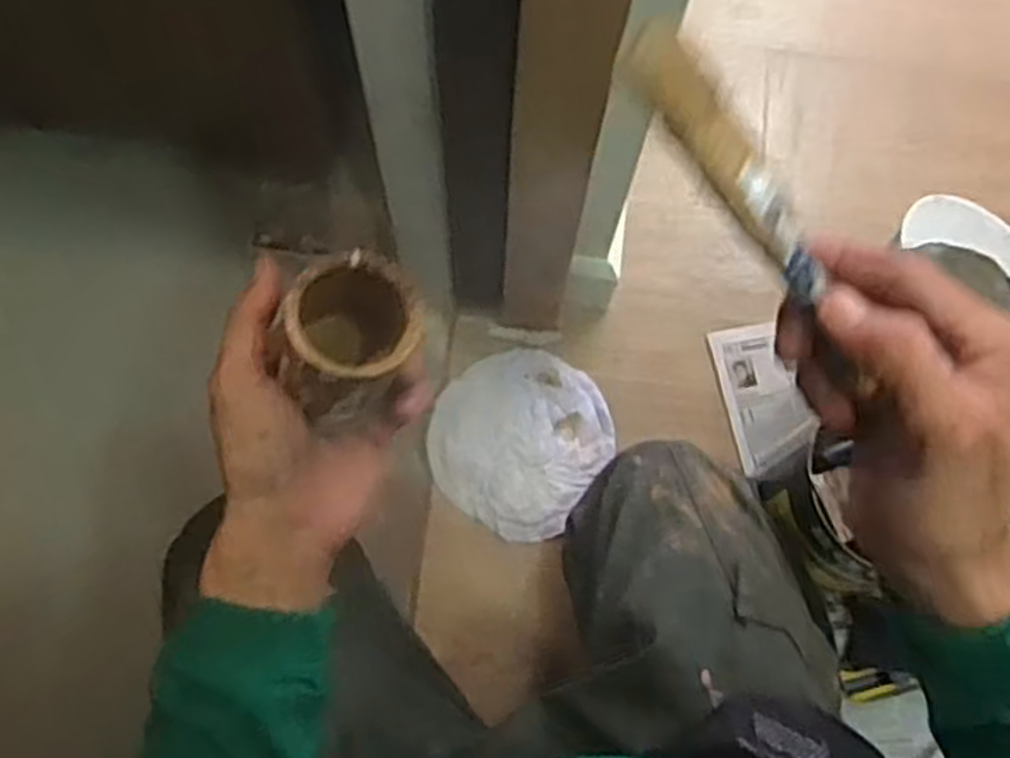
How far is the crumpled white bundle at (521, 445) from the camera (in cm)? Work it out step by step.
Endpoints: (569, 364), (467, 516)
True size ≈ 18.4 cm
Apparent size = sqrt((569 - 467)^2 + (516 - 364)^2) = 183 px
Focal length ≈ 940 px
Depth = focal length * true size / apparent size = 940 * 18.4 / 183 = 94.5 cm
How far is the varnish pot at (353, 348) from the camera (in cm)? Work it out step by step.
Endpoints: (280, 385), (406, 280)
True size ≈ 7.2 cm
Apparent size = sqrt((406 - 280)^2 + (385 - 280)^2) = 164 px
Depth = focal length * true size / apparent size = 940 * 7.2 / 164 = 41.3 cm
